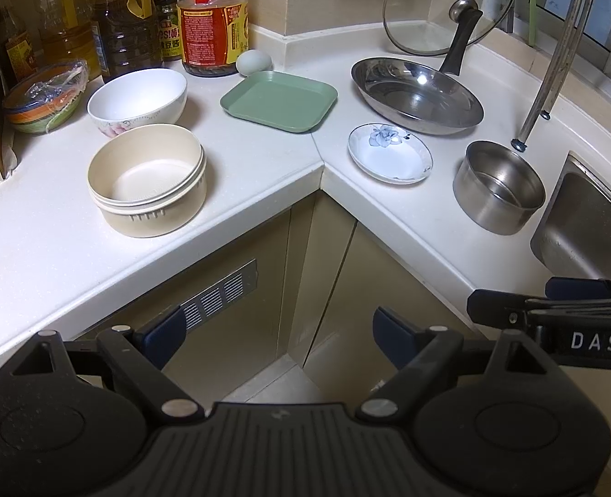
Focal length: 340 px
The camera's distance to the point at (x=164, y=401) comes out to 0.061m.
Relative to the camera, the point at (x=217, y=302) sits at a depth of 0.467m.
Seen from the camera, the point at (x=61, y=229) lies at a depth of 0.286m.
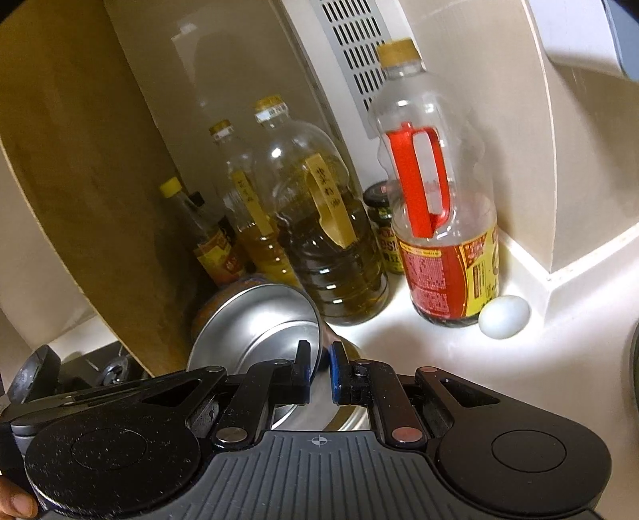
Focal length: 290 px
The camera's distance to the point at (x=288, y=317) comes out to 0.202m.
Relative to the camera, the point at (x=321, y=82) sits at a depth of 0.327m.
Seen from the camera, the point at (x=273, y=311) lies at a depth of 0.204m.
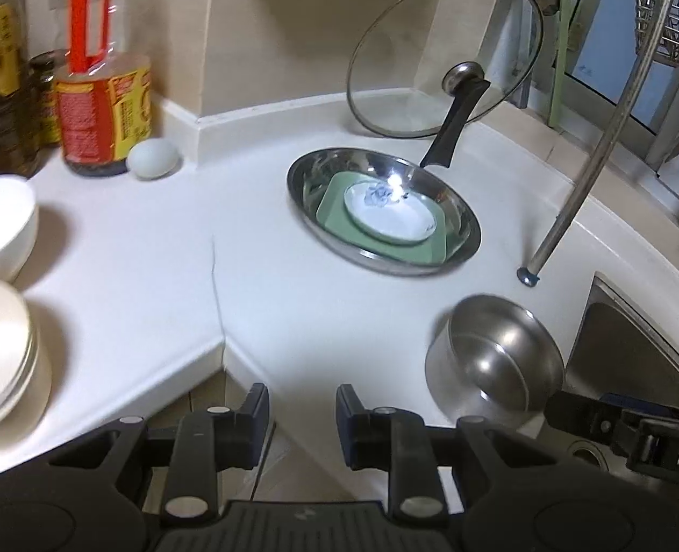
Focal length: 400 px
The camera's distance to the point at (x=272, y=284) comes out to 0.334m.
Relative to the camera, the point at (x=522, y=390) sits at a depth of 0.316m.
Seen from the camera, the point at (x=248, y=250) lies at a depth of 0.356m.
